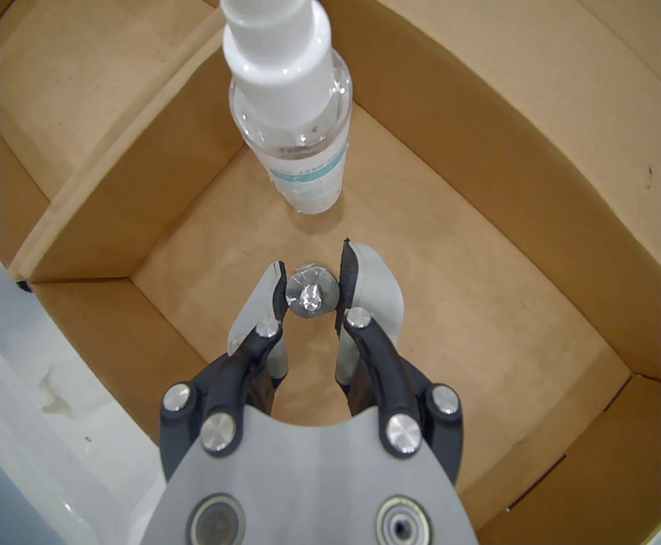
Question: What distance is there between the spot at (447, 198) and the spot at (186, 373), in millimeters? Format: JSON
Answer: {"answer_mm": 202}

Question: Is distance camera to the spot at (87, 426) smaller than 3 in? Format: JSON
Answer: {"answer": false}

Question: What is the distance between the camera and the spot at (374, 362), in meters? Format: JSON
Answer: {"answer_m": 0.075}

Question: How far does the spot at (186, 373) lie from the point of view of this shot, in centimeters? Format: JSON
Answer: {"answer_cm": 15.3}

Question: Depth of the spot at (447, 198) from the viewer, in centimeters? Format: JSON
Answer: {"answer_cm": 16.2}

